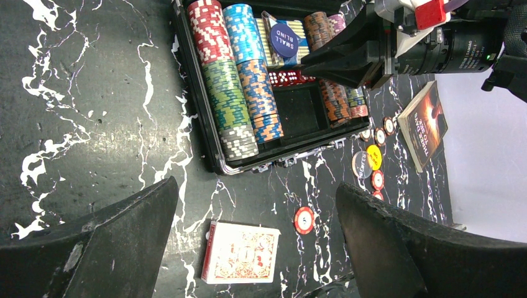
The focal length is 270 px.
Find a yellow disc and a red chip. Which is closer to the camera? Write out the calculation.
Yellow disc: pixel (374, 151), depth ≈ 51.7 cm
Red chip: pixel (304, 216), depth ≈ 39.7 cm
Comparison: 39.7 < 51.7
Closer: red chip
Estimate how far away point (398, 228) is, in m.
0.082
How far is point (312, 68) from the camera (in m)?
0.348
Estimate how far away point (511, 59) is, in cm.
24.8
